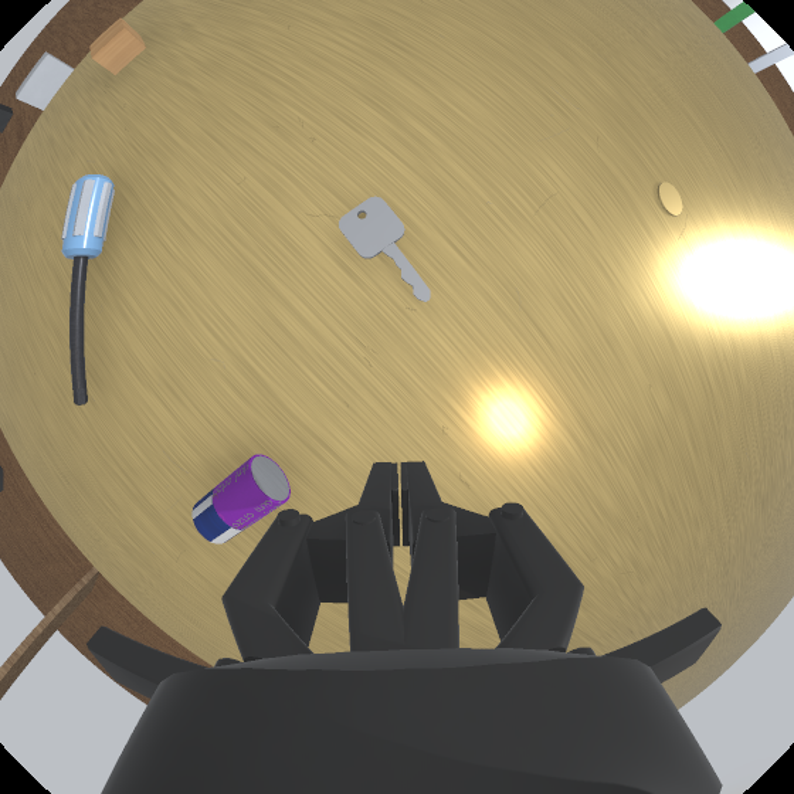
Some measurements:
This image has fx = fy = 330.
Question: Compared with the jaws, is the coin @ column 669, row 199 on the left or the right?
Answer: right

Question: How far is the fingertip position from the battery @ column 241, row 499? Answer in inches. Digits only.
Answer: 3.0

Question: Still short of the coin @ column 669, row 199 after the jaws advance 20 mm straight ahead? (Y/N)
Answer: Y

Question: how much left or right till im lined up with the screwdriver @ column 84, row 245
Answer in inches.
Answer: left: 6.5

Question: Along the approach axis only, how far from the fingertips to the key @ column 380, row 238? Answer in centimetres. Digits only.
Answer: 4.6

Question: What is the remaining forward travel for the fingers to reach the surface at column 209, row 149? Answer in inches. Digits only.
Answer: 1.9

